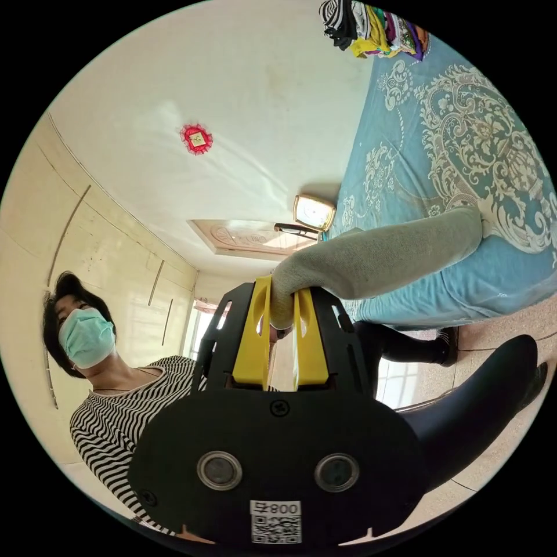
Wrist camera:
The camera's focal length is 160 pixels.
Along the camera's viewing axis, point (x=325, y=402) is 0.046 m out.
